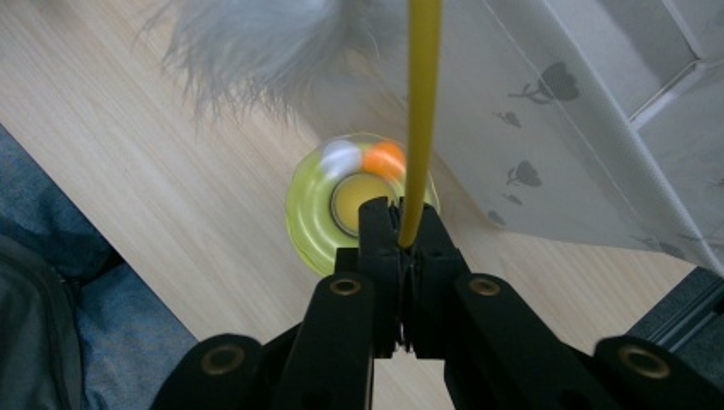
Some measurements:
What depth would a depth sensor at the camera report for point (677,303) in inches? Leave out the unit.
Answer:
42.1
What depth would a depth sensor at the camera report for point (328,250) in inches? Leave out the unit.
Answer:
6.9
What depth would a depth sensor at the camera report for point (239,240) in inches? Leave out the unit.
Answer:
13.0
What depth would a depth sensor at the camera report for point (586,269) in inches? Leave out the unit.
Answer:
14.2
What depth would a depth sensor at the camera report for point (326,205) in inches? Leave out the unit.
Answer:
6.9
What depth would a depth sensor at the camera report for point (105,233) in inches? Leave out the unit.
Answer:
12.6
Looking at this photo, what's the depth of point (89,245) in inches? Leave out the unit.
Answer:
16.2
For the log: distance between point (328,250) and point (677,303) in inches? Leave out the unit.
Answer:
51.9
